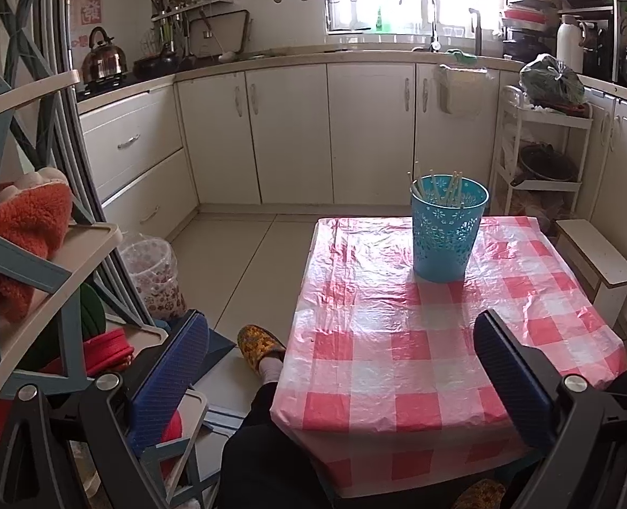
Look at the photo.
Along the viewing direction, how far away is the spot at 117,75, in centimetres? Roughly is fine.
approx. 116 cm

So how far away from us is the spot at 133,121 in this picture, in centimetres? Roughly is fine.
approx. 111 cm

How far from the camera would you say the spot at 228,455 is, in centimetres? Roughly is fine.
approx. 37 cm

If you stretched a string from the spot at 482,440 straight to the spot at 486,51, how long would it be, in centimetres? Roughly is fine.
approx. 192 cm

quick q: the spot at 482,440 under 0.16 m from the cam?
no

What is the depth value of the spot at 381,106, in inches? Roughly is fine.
approx. 49 in

